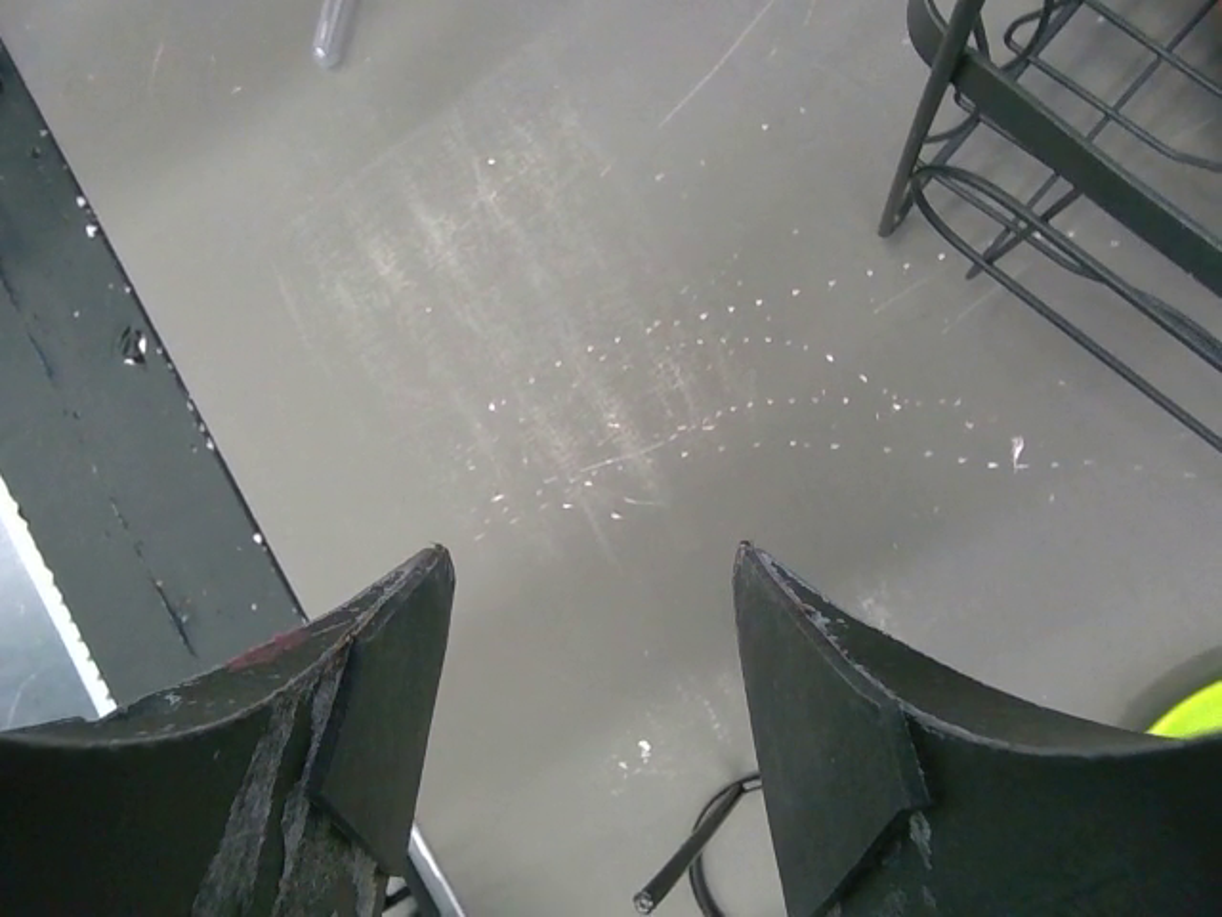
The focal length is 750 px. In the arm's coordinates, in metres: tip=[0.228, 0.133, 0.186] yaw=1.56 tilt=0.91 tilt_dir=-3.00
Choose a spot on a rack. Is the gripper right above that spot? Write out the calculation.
Rack: pixel (1072, 134)
Where the gripper would land: (675, 519)
Offset right in the picture ≈ 0.095 m
Offset up in the picture ≈ 0.088 m
Picture right, in the arm's axes = (cos(yaw), sin(yaw)) = (cos(1.56), sin(1.56)) = (0.011, 1.000)
Picture up, in the arm's axes = (-sin(yaw), cos(yaw)) = (-1.000, 0.011)
Move = offset right × picture right + offset up × picture up = 0.095 × (0.011, 1.000) + 0.088 × (-1.000, 0.011) = (-0.087, 0.096) m
Target = tip + move = (0.228, 0.133) + (-0.087, 0.096) = (0.141, 0.229) m
Length of the move = √((-0.087)² + 0.096²) = 0.130 m
Lined up (within 0.02 m)? 0.130 ≥ 0.02, so no
